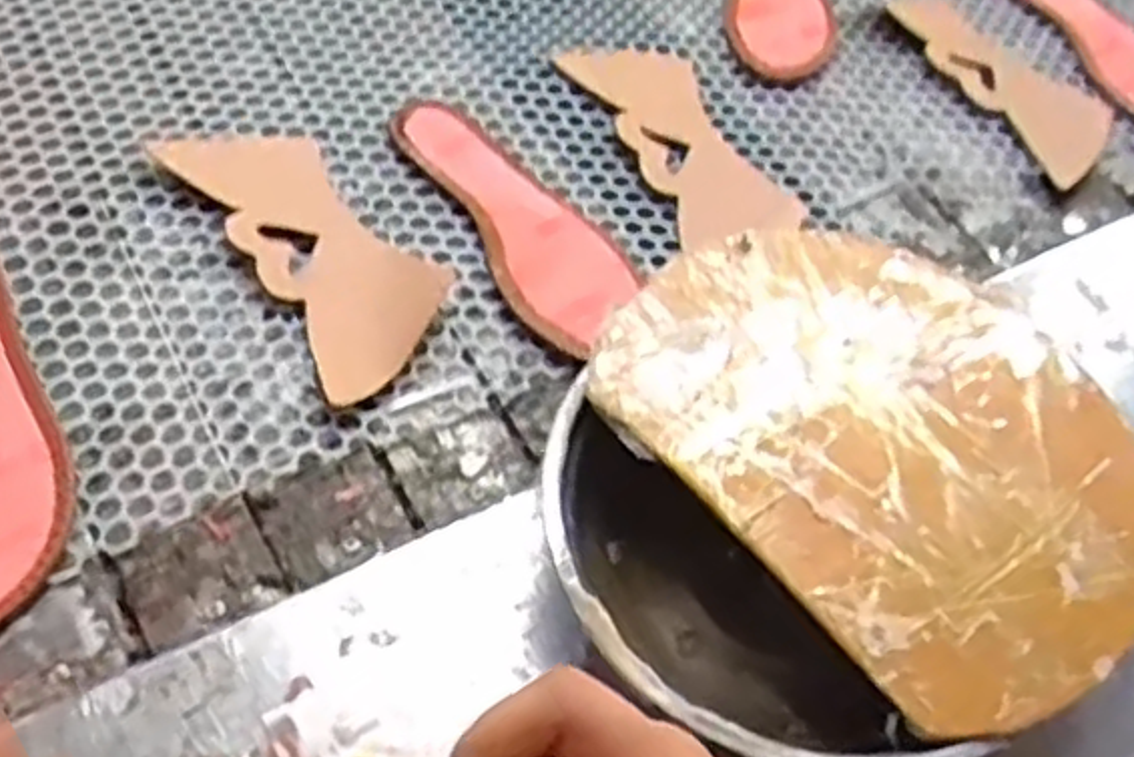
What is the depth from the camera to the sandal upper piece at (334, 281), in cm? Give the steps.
Edges: (167, 139), (358, 405)
True size across the view ≈ 18.1 cm
Size in the image = sqrt((358 - 167)^2 + (405 - 139)^2) = 327 px
Focal length ≈ 1120 px
Distance = focal length * true size / size in the image = 1120 * 18.1 / 327 = 62.0 cm
